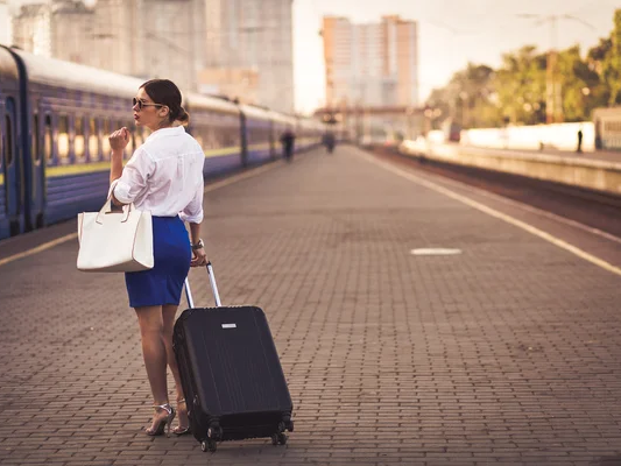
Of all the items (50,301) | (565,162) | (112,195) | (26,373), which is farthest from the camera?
(565,162)

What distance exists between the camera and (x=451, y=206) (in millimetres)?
30498

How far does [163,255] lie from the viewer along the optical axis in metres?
6.85

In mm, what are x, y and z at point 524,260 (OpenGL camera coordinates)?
(2599, -332, -17512)

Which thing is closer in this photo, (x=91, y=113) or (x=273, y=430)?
(x=273, y=430)

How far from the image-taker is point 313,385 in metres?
8.76

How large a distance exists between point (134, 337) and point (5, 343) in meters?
0.96

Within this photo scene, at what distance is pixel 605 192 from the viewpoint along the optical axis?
4079cm

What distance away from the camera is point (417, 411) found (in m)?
7.83

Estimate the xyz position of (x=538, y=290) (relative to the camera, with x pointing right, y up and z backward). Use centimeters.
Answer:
(222, -56, -1407)

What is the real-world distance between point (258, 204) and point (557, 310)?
20.2m

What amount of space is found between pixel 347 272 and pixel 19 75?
837 cm

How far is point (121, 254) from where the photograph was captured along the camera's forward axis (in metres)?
6.61

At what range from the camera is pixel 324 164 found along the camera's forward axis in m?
73.1

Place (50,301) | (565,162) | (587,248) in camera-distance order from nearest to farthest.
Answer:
(50,301) < (587,248) < (565,162)

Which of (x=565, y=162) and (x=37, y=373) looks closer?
(x=37, y=373)

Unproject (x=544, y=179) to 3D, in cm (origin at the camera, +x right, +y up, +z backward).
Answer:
(862, 195, -5316)

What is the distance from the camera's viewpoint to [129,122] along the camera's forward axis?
110ft

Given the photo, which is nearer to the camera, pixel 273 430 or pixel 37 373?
pixel 273 430

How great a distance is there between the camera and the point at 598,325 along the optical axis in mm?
11370

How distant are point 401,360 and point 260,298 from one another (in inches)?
156

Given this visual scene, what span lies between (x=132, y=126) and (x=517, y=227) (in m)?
13.2

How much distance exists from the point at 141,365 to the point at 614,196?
30.4 m
